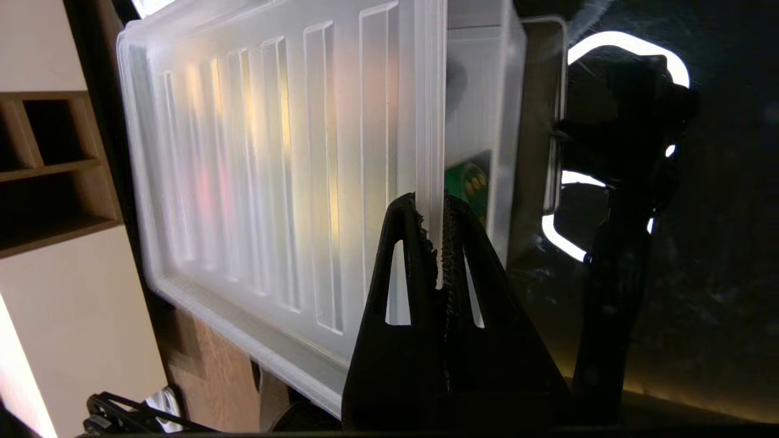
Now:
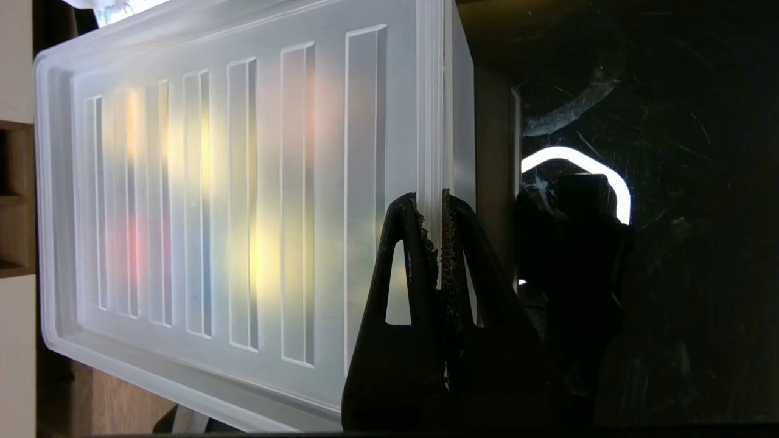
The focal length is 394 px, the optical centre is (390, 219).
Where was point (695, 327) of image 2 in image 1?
[686, 220]
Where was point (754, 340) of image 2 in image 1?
[737, 226]
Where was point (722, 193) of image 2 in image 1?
[711, 98]
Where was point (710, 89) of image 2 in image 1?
out of view
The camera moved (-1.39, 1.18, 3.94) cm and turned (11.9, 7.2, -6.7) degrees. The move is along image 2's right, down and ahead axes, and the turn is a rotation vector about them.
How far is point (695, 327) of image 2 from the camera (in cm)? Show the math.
Same point in image 1: (686, 220)
Lens distortion: small
Corrected for the turn = (686, 220) rotated by (-11.9, -7.2, 6.7) degrees = (616, 330)
Shift in x = 616 - 695 = -79 px
Pixels from centre = 616 - 390 = 226 px
Depth = (focal length * move right - pixels from centre * move ahead) / shift = (394 * (-1.39) - 226 * 3.94) / (-79) = (-547.66 - 890.44) / (-79) = -1438.1 / (-79) = 18.2 cm
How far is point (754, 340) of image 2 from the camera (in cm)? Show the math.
Same point in image 1: (737, 226)
Lens distortion: too large to triangulate
Estimated depth ≈ 17.0 cm
